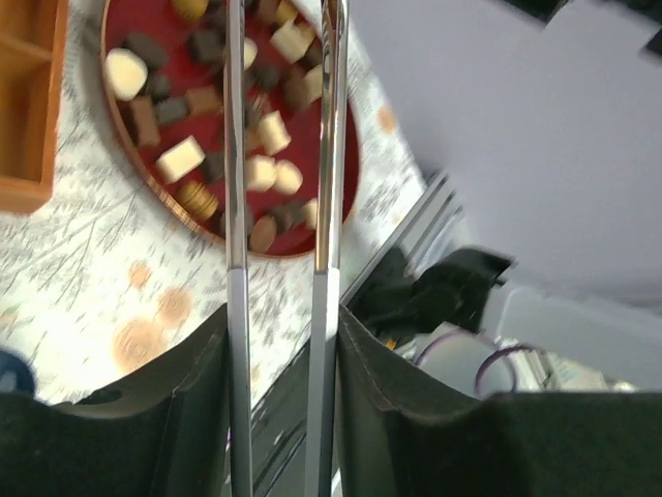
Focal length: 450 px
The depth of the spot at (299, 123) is 0.49 metres.
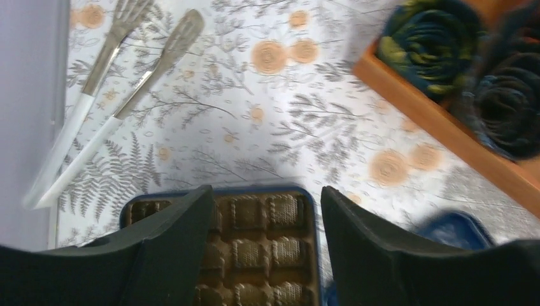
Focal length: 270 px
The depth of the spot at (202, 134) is 0.31 metres.
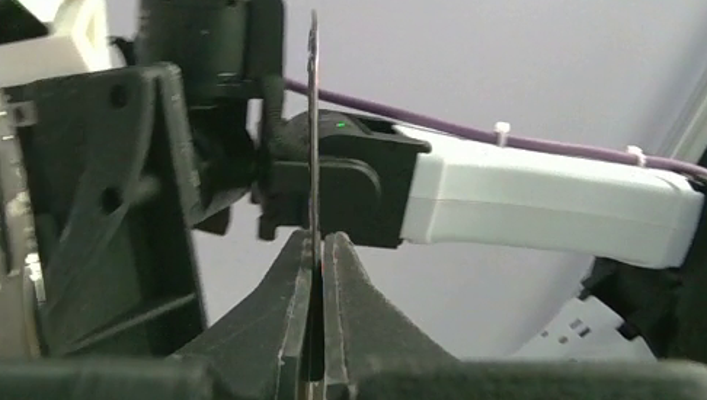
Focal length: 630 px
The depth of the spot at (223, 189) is 0.29 metres.
